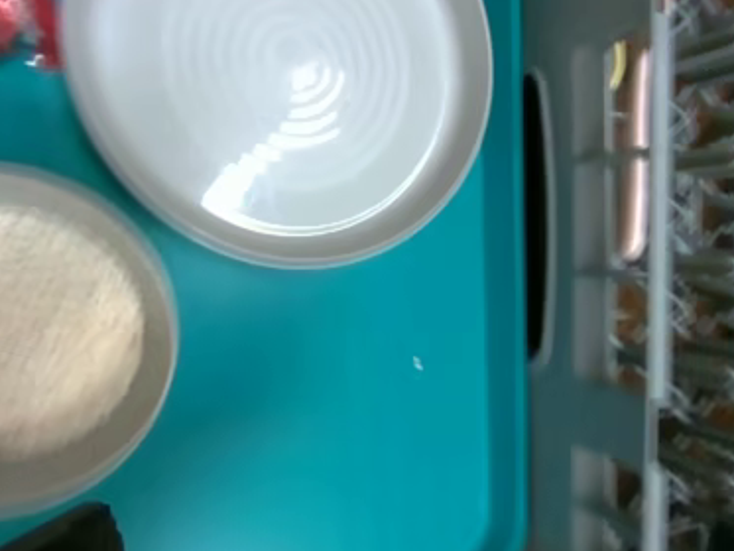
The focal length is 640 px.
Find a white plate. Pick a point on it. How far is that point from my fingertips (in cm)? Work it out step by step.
Where the fingertips would meet: pixel (408, 536), depth ≈ 9.5 cm
White plate: pixel (280, 73), depth ≈ 28.9 cm
Ahead = object depth - fingertip depth = 28.9 - 9.5 = 19.4 cm
Right of the fingertips ≈ -6.0 cm
Down from the fingertips ≈ -14.1 cm
Straight-line distance = √(ahead² + right² + down²) = √(19.4² + (-6.0)² + (-14.1)²) = 24.7 cm
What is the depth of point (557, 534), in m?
0.34
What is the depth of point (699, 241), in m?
0.38
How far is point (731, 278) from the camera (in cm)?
39.4
